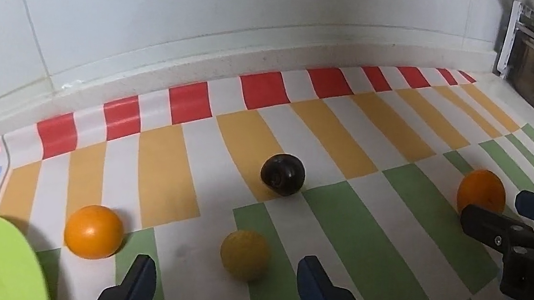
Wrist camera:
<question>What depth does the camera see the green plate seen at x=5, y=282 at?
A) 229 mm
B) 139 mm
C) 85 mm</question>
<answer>B</answer>
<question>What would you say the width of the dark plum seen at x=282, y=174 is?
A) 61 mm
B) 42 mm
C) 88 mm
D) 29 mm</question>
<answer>D</answer>
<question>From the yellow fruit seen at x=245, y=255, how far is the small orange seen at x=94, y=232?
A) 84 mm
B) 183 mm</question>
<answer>A</answer>
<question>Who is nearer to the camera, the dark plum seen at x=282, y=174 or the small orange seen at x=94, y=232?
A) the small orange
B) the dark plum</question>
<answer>A</answer>
